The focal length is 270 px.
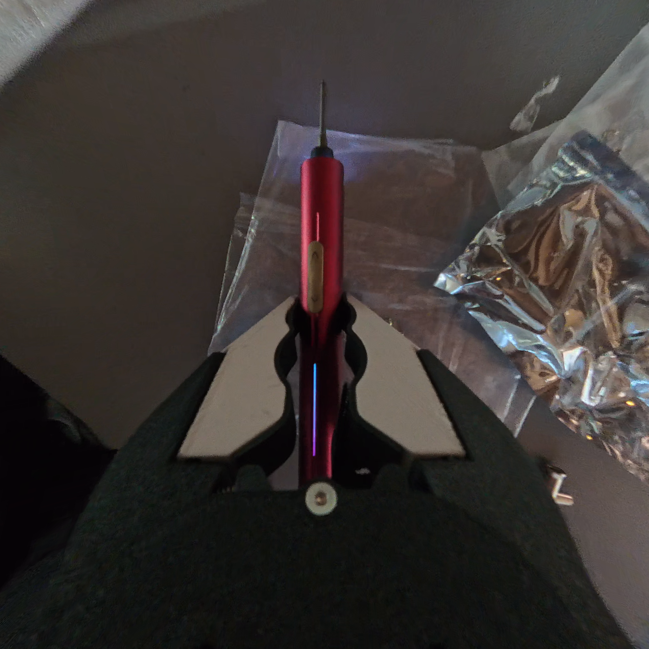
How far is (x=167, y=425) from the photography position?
6.9 centimetres

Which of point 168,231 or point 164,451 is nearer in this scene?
point 164,451

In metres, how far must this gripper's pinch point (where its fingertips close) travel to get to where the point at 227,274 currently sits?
0.058

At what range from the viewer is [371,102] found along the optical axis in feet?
0.460

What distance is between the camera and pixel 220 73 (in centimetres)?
14.5

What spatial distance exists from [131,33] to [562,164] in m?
0.227

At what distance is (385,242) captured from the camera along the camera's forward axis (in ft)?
0.485

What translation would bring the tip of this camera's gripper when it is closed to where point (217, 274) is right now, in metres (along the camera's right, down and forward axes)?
(-0.062, -0.014, 0.008)

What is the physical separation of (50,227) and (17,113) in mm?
64

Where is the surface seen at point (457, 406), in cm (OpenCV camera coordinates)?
(3.6, 2.2, 7.4)

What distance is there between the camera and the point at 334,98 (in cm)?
14.2

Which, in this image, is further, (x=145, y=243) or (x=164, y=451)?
(x=145, y=243)

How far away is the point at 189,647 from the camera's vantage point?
3.6cm

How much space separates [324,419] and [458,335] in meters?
0.086

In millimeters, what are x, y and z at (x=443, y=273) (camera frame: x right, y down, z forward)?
(57, -25, 131)

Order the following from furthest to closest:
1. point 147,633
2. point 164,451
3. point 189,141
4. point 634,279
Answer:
1. point 189,141
2. point 634,279
3. point 164,451
4. point 147,633

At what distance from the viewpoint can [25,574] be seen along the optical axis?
0.199m

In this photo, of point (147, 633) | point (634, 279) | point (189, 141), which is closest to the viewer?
point (147, 633)

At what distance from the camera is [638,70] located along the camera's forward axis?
120 millimetres

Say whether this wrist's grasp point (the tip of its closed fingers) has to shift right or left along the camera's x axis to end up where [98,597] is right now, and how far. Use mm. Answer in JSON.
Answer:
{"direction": "left", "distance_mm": 33}

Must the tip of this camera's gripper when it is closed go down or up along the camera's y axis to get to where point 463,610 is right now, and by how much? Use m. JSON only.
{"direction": "down", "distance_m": 0.056}

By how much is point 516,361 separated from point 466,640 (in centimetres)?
12.5

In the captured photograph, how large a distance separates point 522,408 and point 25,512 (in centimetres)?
34.2

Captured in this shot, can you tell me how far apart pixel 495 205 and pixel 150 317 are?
20.5 centimetres

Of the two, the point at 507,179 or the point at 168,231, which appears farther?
the point at 168,231

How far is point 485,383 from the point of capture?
15.1cm

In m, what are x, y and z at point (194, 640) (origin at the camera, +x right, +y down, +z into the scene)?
(-0.018, 0.043, 0.037)
